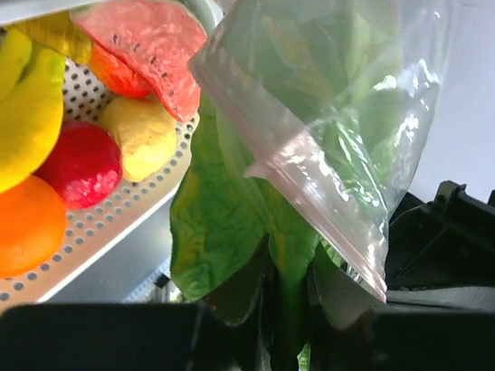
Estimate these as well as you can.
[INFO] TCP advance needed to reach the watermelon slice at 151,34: 16.7 cm
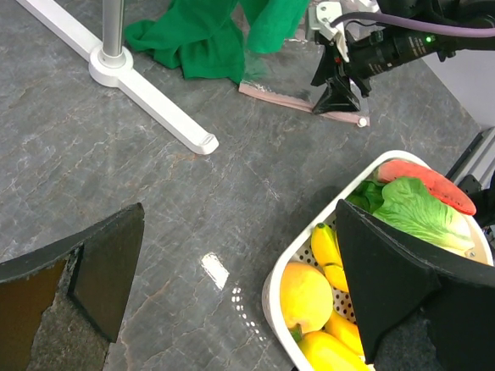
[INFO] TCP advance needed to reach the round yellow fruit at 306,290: 5.4 cm
